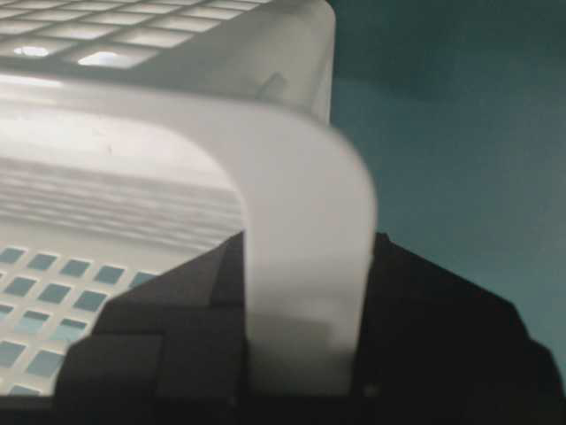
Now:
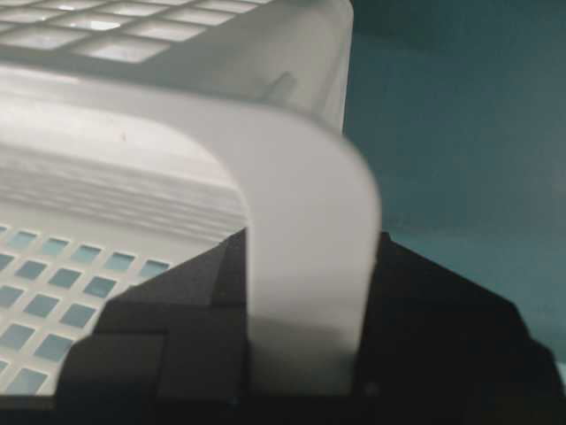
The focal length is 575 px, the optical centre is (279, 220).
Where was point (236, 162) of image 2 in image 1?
moved
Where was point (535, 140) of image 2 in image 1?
[498, 219]
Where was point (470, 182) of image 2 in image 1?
[437, 260]
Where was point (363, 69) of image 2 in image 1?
hidden
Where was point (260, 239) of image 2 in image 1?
moved
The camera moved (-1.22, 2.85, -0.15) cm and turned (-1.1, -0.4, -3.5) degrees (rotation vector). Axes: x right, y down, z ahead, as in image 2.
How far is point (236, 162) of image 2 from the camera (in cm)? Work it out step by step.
In image 1: it moved, so can't triangulate
Depth ~ 7.8 cm
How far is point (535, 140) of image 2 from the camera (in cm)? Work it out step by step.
In image 1: (498, 219)
Lens distortion: small
Corrected for the turn = (498, 219) rotated by (1.1, 0.4, 3.5) degrees = (503, 221)
Parallax in y = 221 - 140 = 81 px
Pixels from centre = 221 - 220 = 1 px
Depth = (focal length * move down - pixels from centre * move ahead) / parallax = (575 * 2.85 - 1 * (-0.15)) / 81 = (1638.75 - (-0.15)) / 81 = 1638.9 / 81 = 20.2 cm
